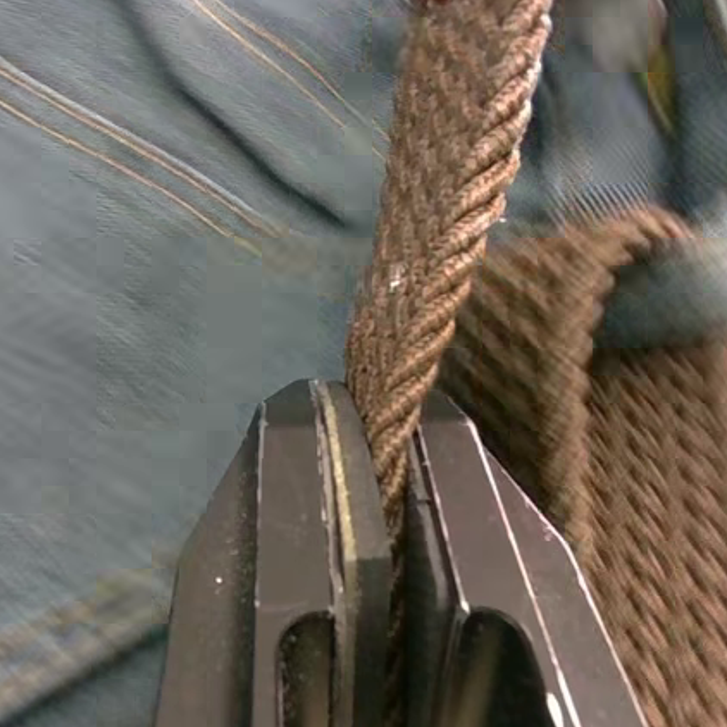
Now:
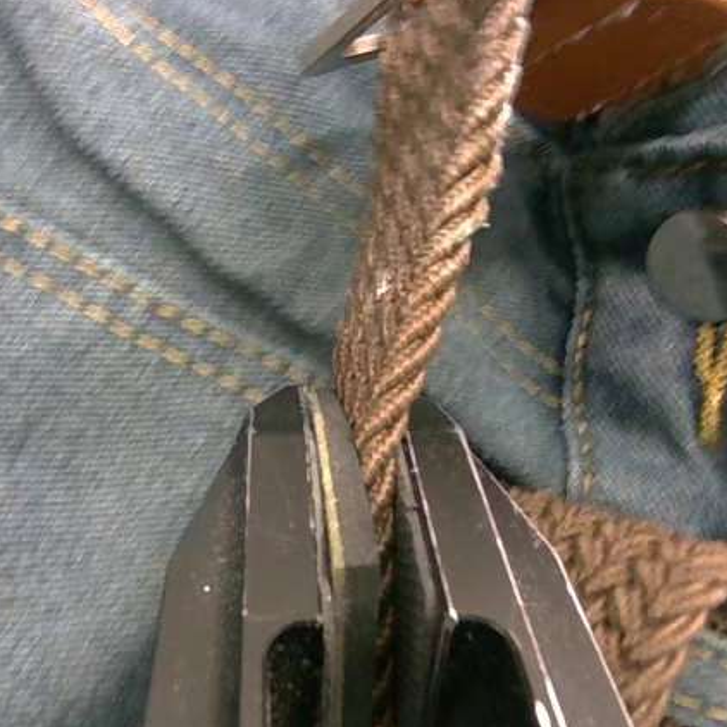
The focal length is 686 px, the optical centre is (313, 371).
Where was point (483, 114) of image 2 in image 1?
moved
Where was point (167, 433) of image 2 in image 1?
[227, 272]
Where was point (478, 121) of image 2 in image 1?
moved
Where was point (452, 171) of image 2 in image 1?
moved
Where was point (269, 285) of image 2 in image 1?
[291, 176]
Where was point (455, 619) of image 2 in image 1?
on the gripper
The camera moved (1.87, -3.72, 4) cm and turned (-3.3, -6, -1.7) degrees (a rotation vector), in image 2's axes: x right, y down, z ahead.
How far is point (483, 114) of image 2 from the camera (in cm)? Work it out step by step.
Same point in image 1: it moved, so can't triangulate
Depth by eye ≈ 6.5 cm
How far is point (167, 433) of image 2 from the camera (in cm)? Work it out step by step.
Same point in image 1: (227, 272)
Lens distortion: small
Without the rotation = (227, 272) rotated by (3.3, 6, 1.7) degrees = (302, 231)
Disparity in y = 231 − 433 = -202 px
Pixels from centre = 231 − 371 = -140 px
Depth = (focal length × move down − pixels from centre × move ahead) / disparity = (686 × (-3.72) − (-140) × 4) / (-202) = (-2551.92 − (-560)) / (-202) = -1991.92 / (-202) = 9.9 cm
